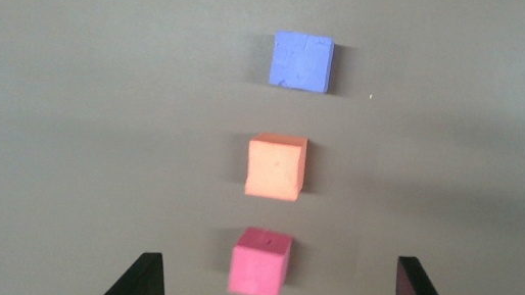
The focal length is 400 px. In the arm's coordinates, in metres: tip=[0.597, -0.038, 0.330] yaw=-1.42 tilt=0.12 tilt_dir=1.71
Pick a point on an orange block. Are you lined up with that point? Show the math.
Orange block: at (278, 166)
Going straight down, the gripper lands at: (330, 155)
Error right in the image ≈ -0.054 m
Error up in the image ≈ -0.004 m
Image right, in the arm's axes = (cos(yaw), sin(yaw)) = (cos(-1.42), sin(-1.42)) = (0.150, -0.989)
Image up, in the arm's axes = (-sin(yaw), cos(yaw)) = (0.989, 0.150)
Move = error right * image right + error up * image up = -0.054 * (0.150, -0.989) + (-0.004) * (0.989, 0.150) = (-0.012, 0.053) m
Target = tip + move = (0.597, -0.038) + (-0.012, 0.053) = (0.585, 0.015) m
Length of the move = sqrt((-0.012)^2 + 0.053^2) = 0.054 m
Lined up (within 0.02 m)? 0.054 >= 0.02, so no
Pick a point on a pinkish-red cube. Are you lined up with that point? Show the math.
Pinkish-red cube: at (259, 264)
Going straight down, the gripper lands at: (330, 155)
Error right in the image ≈ -0.080 m
Error up in the image ≈ -0.121 m
Image right, in the arm's axes = (cos(yaw), sin(yaw)) = (cos(-1.42), sin(-1.42)) = (0.150, -0.989)
Image up, in the arm's axes = (-sin(yaw), cos(yaw)) = (0.989, 0.150)
Move = error right * image right + error up * image up = -0.080 * (0.150, -0.989) + (-0.121) * (0.989, 0.150) = (-0.132, 0.061) m
Target = tip + move = (0.597, -0.038) + (-0.132, 0.061) = (0.465, 0.023) m
Length of the move = sqrt((-0.132)^2 + 0.061^2) = 0.145 m
Lined up (within 0.02 m)? 0.145 >= 0.02, so no
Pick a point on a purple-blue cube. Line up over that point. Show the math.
Purple-blue cube: at (303, 62)
Going straight down, the gripper lands at: (330, 155)
Error right in the image ≈ -0.023 m
Error up in the image ≈ 0.110 m
Image right, in the arm's axes = (cos(yaw), sin(yaw)) = (cos(-1.42), sin(-1.42)) = (0.150, -0.989)
Image up, in the arm's axes = (-sin(yaw), cos(yaw)) = (0.989, 0.150)
Move = error right * image right + error up * image up = -0.023 * (0.150, -0.989) + 0.110 * (0.989, 0.150) = (0.105, 0.039) m
Target = tip + move = (0.597, -0.038) + (0.105, 0.039) = (0.702, 0.001) m
Length of the move = sqrt(0.105^2 + 0.039^2) = 0.112 m
Lined up already (within 0.02 m)? 0.112 >= 0.02, so no
